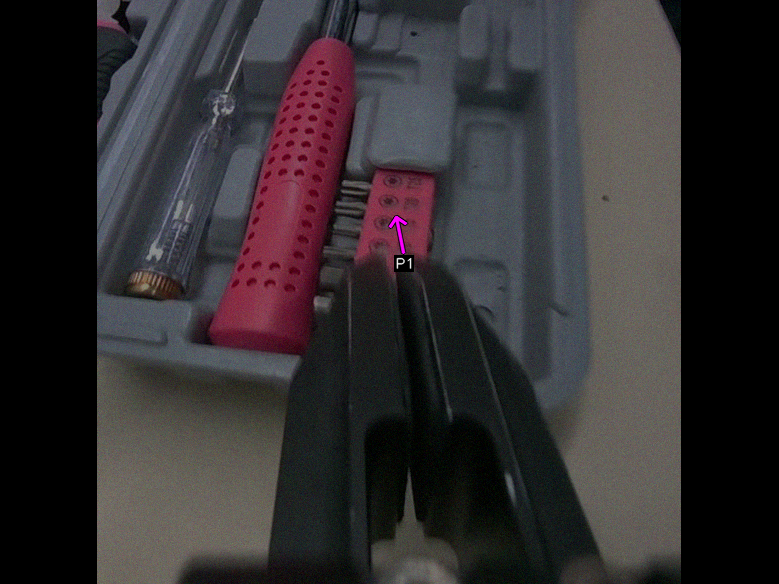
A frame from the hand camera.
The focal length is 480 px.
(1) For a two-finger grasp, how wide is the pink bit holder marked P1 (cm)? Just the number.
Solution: 1.7
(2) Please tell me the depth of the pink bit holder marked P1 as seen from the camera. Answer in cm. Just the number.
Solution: 11.4
